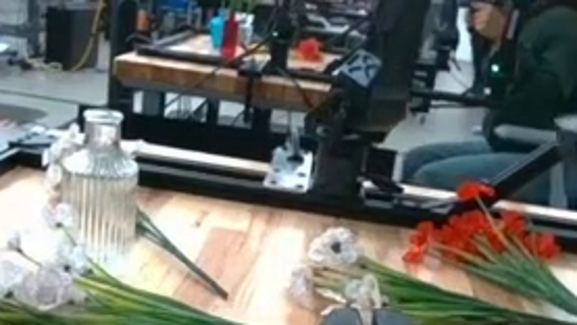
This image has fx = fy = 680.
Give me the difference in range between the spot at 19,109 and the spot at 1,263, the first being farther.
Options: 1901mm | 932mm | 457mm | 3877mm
3877mm
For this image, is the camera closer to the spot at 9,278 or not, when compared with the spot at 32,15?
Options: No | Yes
Yes
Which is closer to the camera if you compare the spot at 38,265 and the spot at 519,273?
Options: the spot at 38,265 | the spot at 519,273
the spot at 38,265
